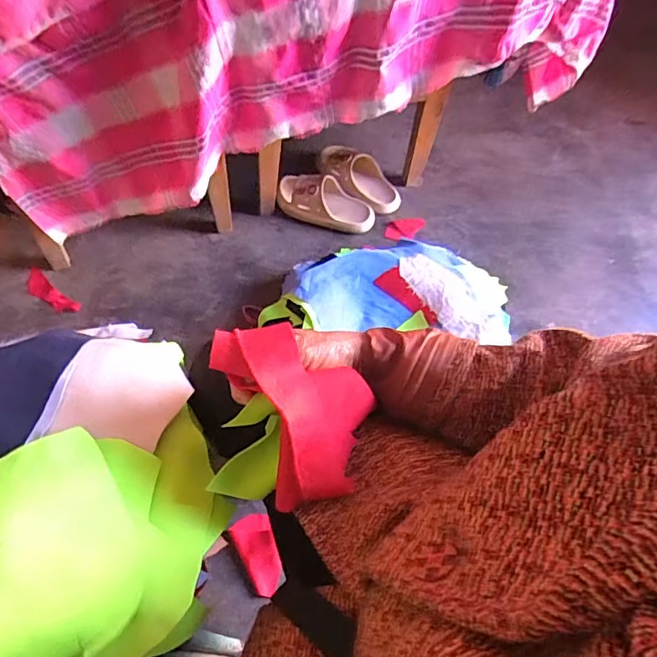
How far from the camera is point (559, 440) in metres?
0.27

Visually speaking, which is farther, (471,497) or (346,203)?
(346,203)

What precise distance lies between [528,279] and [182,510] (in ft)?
3.11

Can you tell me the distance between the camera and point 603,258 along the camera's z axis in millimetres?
1191

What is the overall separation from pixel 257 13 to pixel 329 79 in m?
0.14

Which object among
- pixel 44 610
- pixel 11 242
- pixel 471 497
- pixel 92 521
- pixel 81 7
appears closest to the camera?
pixel 471 497

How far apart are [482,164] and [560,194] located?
190 millimetres

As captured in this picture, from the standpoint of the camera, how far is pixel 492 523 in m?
0.26

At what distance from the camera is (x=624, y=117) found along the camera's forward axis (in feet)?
4.61

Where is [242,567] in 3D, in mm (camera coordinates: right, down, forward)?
(-140, 388, 766)

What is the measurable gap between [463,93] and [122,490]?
4.043 feet

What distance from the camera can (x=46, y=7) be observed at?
2.275 ft

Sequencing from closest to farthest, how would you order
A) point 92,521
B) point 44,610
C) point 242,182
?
point 44,610
point 92,521
point 242,182

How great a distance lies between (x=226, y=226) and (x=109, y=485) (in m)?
0.82

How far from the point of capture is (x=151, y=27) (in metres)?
0.74

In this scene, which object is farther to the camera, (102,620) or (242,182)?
(242,182)

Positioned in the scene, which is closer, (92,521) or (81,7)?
(92,521)

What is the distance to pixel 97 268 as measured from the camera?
1.03 m

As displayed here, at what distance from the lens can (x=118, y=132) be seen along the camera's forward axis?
0.82 meters

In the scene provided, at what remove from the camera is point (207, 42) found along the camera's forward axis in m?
0.73

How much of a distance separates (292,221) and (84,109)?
46.4 cm

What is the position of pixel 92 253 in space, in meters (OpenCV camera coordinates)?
(-0.480, -0.143, 1.043)

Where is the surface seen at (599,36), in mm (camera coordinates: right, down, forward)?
(435, -459, 947)
